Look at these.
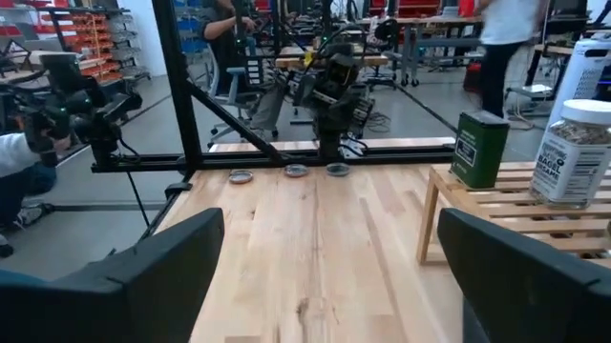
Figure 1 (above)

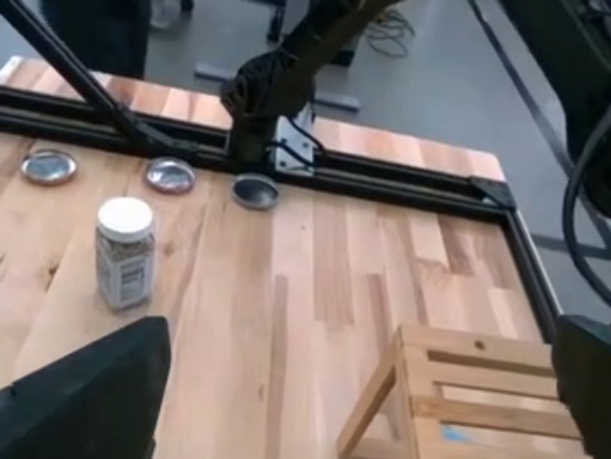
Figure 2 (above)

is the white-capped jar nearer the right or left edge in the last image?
left
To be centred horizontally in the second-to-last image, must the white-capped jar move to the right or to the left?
left
